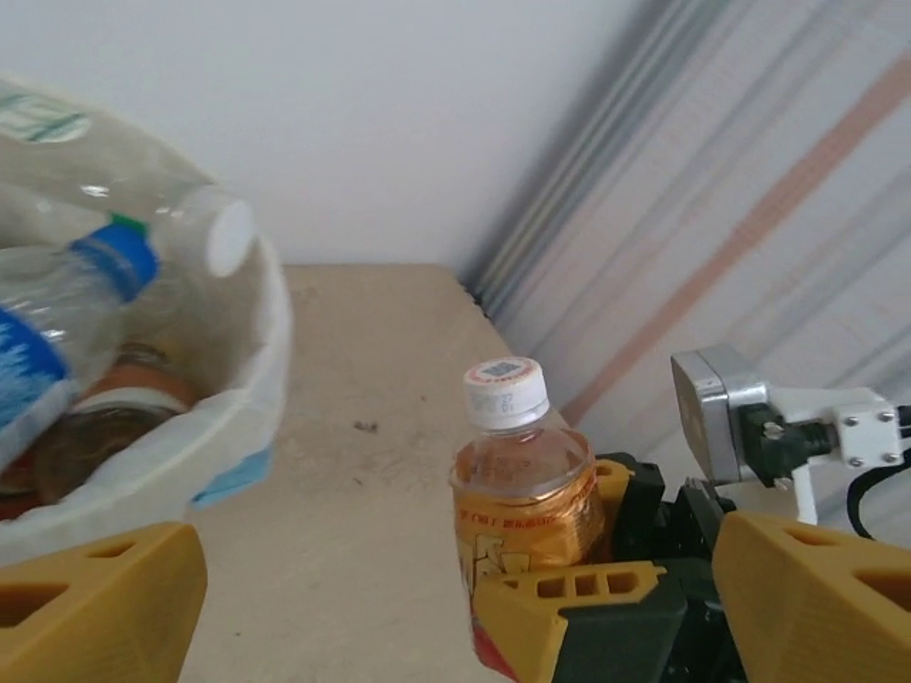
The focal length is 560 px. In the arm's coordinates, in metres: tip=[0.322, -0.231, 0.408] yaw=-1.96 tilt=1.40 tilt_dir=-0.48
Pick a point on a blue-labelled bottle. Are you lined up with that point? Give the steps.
Blue-labelled bottle: pixel (57, 320)
Spot straight below the gripper: below the image
Gap right in the image ≈ -0.109 m
Gap up in the image ≈ 0.099 m
Image right, in the arm's axes = (cos(yaw), sin(yaw)) = (cos(-1.96), sin(-1.96)) = (-0.379, -0.925)
Image up, in the arm's axes = (-sin(yaw), cos(yaw)) = (0.925, -0.379)
Move = gap right * image right + gap up * image up = -0.109 * (-0.379, -0.925) + 0.099 * (0.925, -0.379) = (0.133, 0.063) m
New position = tip + move = (0.322, -0.231) + (0.133, 0.063) = (0.455, -0.168) m
Distance to move = sqrt(0.133^2 + 0.063^2) = 0.147 m
Lined up (within 0.02 m)? 0.147 >= 0.02, so no
